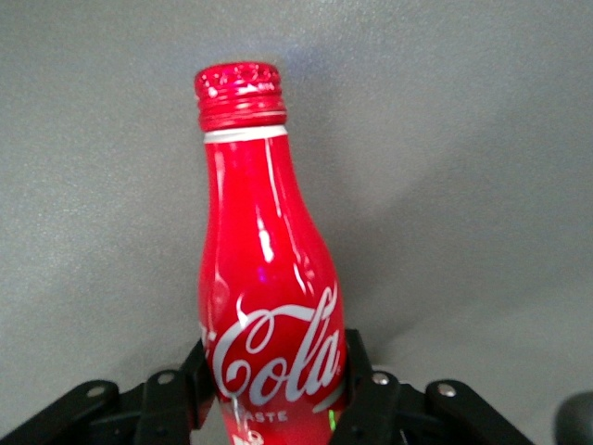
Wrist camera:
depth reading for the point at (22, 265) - 5.8 in.
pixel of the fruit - No fruit in view.
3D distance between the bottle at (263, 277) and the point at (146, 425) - 1.8 in.
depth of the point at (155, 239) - 5.8 in.
